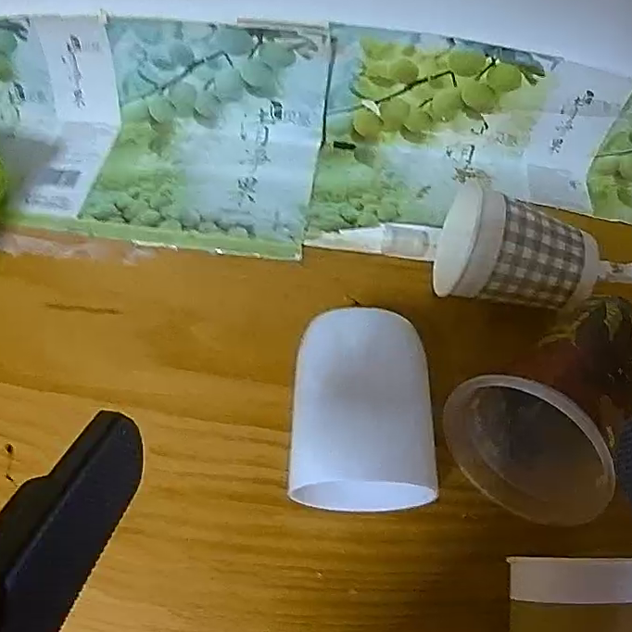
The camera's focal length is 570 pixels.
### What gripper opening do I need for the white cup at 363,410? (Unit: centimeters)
6.3

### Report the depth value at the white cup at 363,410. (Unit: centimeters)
23.8

